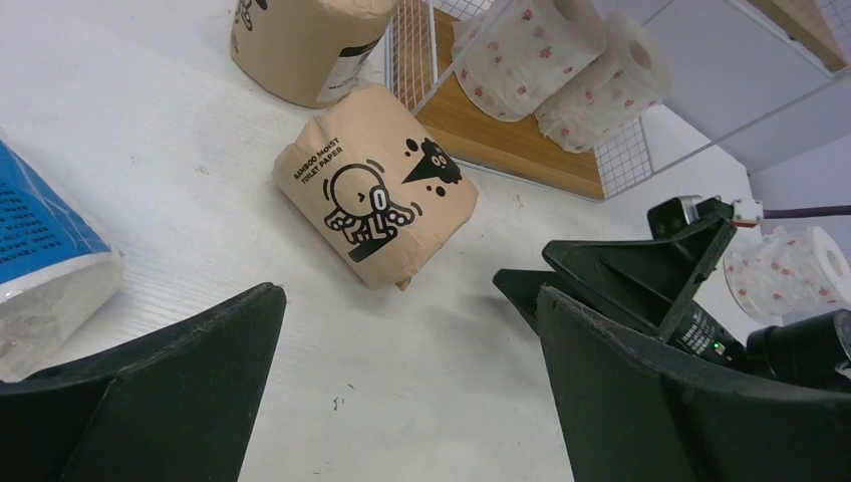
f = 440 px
Relative to the gripper, the printed tan roll at <302, 40> is on the left.
From the end effector fingertips to the white roll at <621, 85> it is 15.8 in.
Moving straight along its axis, the tool tip reaches the level of the printed tan roll at <302, 40> after 8.7 in.
